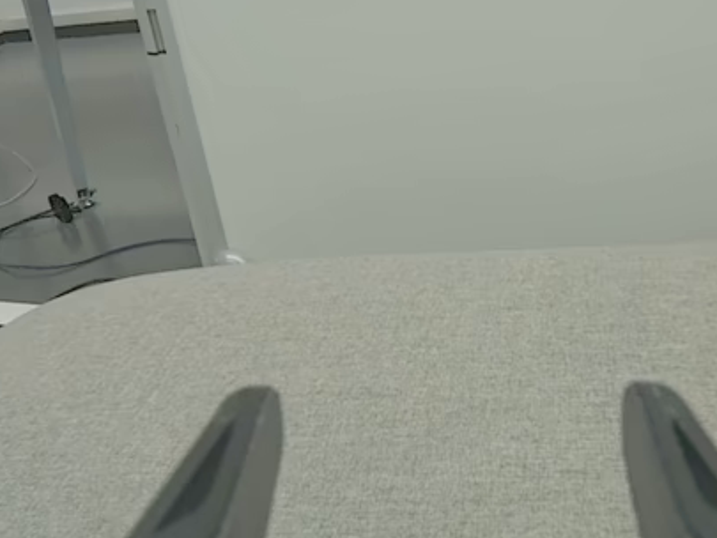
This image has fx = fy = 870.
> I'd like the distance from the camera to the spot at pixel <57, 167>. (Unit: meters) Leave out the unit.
1.989
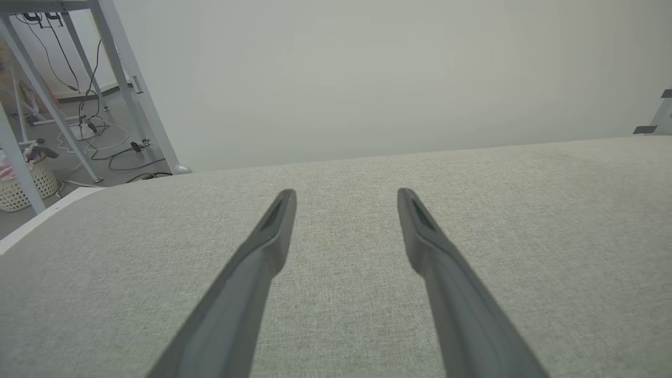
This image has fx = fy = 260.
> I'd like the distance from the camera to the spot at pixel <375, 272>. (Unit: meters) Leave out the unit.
0.196
